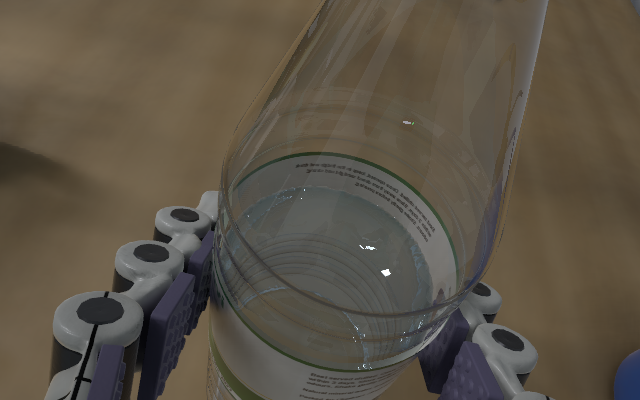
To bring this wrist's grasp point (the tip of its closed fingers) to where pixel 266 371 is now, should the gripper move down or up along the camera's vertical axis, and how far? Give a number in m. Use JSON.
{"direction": "down", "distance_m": 0.018}

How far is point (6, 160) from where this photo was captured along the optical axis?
9.96 inches

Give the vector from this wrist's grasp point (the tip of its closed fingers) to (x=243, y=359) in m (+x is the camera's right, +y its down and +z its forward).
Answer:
(-0.020, 0.017, -0.030)

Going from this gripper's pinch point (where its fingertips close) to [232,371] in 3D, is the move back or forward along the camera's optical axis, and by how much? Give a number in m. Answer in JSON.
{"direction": "back", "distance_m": 0.018}

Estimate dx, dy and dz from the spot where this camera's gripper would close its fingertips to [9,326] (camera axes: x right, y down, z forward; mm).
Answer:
(-131, 30, 53)

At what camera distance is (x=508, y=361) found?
108 mm

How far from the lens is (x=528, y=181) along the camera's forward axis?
327mm

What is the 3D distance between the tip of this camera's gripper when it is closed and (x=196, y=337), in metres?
0.10

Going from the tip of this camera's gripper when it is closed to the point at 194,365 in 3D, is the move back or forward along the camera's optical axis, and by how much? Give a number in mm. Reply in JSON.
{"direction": "forward", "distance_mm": 59}

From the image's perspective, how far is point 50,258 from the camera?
0.22 meters

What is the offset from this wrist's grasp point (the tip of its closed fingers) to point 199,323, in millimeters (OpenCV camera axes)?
(-56, 34, 71)

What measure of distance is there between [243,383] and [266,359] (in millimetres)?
24

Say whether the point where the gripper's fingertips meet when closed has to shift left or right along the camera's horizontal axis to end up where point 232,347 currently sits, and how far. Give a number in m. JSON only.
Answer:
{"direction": "left", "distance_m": 0.023}

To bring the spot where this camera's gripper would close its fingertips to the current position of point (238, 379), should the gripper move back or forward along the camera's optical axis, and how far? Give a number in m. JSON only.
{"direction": "back", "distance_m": 0.019}

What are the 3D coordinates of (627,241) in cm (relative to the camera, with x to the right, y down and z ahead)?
(19.8, 2.7, 31.0)

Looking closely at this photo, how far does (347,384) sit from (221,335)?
0.04m

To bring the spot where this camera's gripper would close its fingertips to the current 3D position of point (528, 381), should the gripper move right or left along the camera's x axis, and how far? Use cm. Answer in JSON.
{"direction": "right", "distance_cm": 10.0}

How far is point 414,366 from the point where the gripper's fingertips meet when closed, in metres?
0.11

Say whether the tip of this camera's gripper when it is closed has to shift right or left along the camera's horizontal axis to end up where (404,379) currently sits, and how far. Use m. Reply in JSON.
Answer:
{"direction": "right", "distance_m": 0.038}

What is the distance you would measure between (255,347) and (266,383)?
0.02 metres
